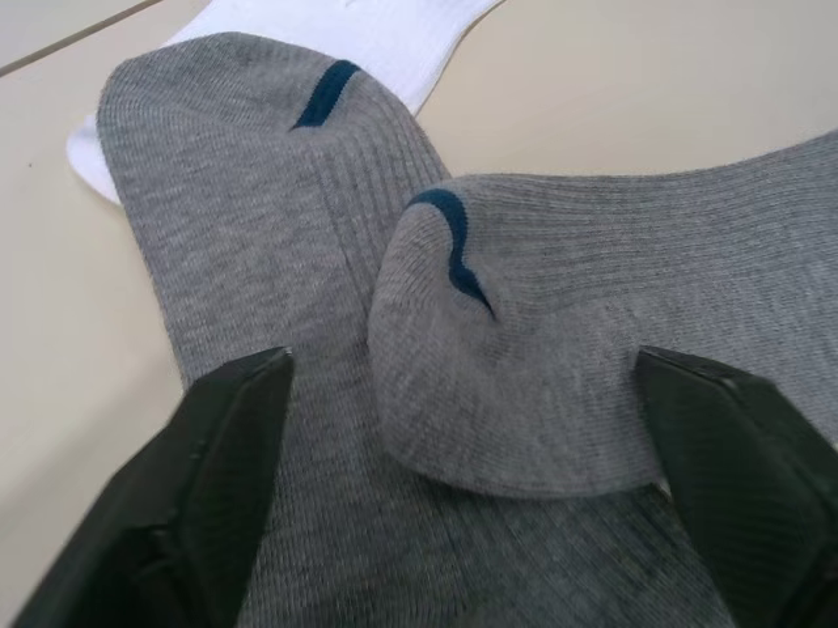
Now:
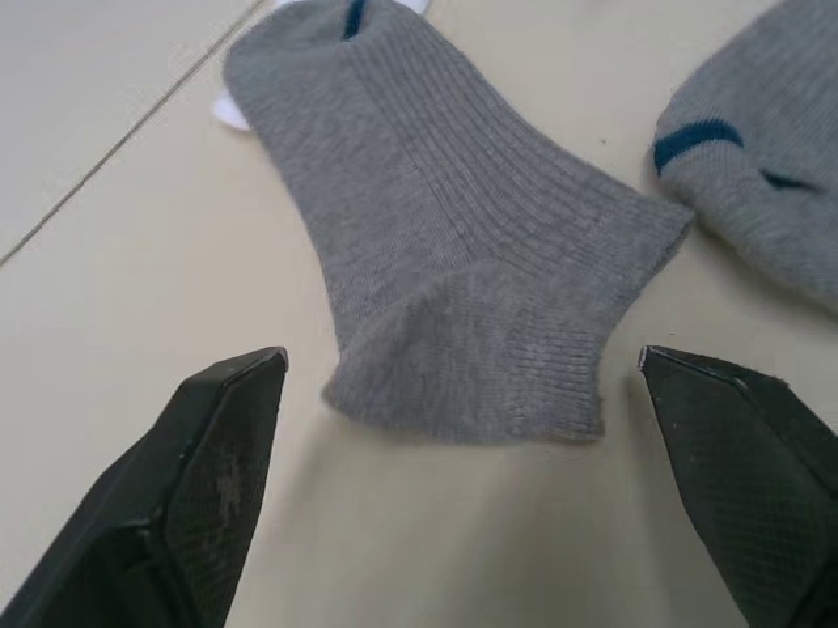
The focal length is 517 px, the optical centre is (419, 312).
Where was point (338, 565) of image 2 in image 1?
out of view
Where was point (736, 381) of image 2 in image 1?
on the gripper
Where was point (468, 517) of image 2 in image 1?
out of view
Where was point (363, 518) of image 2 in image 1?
out of view
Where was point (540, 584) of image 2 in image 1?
out of view
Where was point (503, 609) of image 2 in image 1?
out of view
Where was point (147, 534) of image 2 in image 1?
on the gripper
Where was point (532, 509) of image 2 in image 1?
out of view
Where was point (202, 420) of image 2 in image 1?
on the gripper
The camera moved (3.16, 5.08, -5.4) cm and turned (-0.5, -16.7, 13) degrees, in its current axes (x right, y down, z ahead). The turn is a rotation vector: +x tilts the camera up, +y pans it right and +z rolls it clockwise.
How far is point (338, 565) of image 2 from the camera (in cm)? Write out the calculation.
In image 1: out of view, so can't triangulate
Estimated depth ≈ 11.7 cm
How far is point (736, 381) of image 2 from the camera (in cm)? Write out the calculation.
In image 1: it moves with the camera, so can't triangulate
Estimated depth ≈ 7.3 cm
